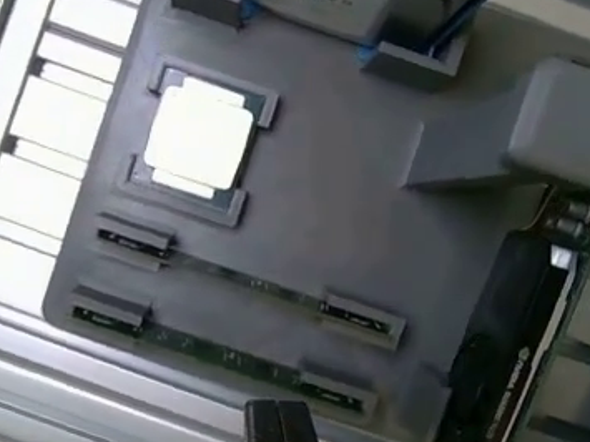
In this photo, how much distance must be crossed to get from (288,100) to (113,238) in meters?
0.10

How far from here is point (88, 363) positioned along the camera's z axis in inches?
12.15

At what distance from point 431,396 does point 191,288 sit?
11.8 cm

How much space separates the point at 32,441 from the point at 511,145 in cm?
25.9

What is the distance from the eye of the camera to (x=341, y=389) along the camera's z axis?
291 millimetres

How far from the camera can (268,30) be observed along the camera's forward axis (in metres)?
0.31

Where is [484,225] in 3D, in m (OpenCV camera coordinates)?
(0.088, 0.002, 0.317)

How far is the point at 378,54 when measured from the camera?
10.95 inches

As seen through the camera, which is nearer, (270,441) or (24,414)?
(270,441)

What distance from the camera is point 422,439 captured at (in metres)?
0.32

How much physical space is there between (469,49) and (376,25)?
0.203 ft

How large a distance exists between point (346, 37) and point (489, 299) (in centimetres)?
13.1

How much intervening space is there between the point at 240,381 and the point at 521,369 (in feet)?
0.42

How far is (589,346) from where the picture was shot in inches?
13.19

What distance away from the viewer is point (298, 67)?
1.010 ft

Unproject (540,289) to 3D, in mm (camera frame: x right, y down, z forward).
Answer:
(88, 25, 245)

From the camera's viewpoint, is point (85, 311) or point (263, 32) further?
point (263, 32)

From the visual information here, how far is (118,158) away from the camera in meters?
0.30

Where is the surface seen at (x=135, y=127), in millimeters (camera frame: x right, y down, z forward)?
(-75, -44, 302)

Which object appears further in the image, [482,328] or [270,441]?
[482,328]

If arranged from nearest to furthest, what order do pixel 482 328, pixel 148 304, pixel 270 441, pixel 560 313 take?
pixel 270 441 → pixel 560 313 → pixel 482 328 → pixel 148 304

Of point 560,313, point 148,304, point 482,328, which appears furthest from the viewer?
point 148,304

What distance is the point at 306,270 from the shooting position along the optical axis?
30.9cm
